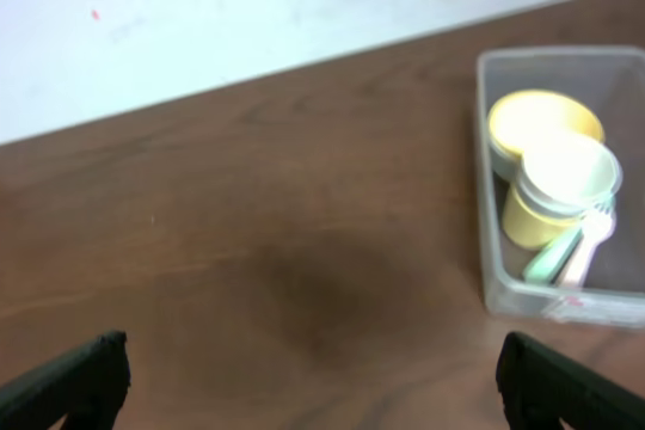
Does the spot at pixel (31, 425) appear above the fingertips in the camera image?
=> No.
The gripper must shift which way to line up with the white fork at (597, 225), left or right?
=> The white fork at (597, 225) lies to the gripper's right.
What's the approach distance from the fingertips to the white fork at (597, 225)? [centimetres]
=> In the pointing direction, the distance still to close between the jaws and the white fork at (597, 225) is 30 centimetres.
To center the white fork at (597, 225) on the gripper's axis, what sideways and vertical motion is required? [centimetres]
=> The alignment correction needed for the white fork at (597, 225) in the end effector's frame is 31 centimetres to the right and 12 centimetres down.
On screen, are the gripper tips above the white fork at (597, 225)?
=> No.
